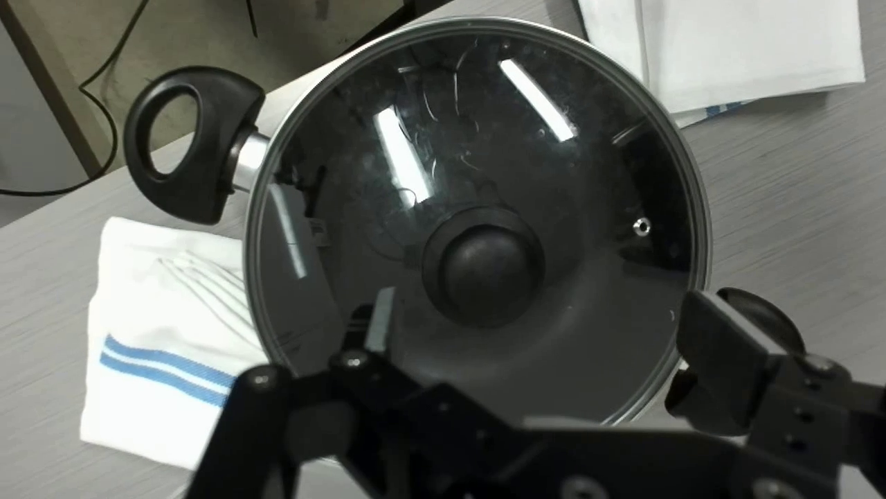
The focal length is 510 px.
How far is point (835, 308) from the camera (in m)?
0.385
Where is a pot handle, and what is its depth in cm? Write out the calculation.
Position in the image: (242, 118)
Edge pixels: (165, 211), (221, 69)
Span in pixels = sqrt((221 - 165)^2 + (211 - 69)^2) = 153 px
Actual span ≈ 7.9 cm
Depth = focal length * actual span / span in pixels = 510 * 7.9 / 153 = 26.3 cm
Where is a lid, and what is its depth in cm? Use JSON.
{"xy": [581, 181], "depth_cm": 26.6}
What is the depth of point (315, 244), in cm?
26.9
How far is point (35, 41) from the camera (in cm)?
114.6
